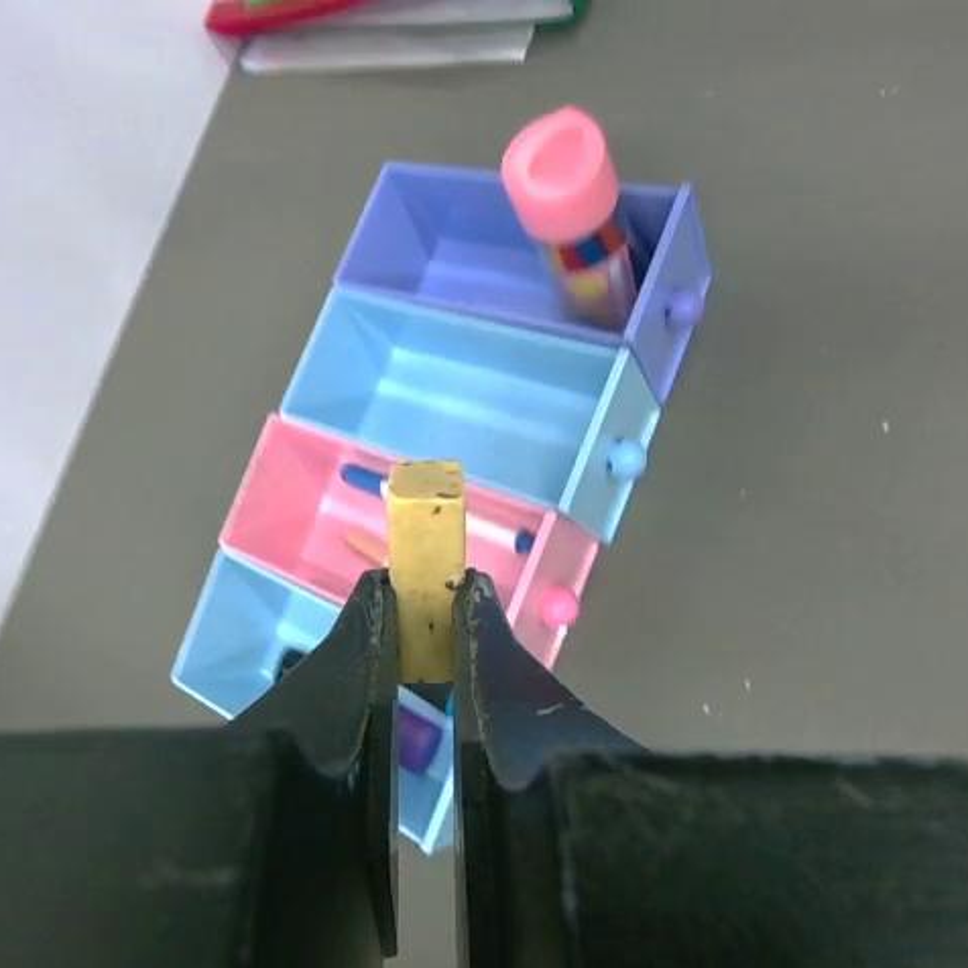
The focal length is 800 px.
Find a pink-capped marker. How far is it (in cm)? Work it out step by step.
Pixel: (560, 171)
Edges: (533, 237), (619, 210)
Span in pixels = sqrt((619 - 533)**2 + (237 - 210)**2) = 90 px
Physical span ~ 3.6 cm
Depth = focal length * physical span / span in pixels = 800 * 3.6 / 90 = 32.0 cm
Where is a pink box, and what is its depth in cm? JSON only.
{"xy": [293, 513], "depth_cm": 45.3}
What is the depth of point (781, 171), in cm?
39.7
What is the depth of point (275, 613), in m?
0.460
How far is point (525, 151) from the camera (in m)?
0.306
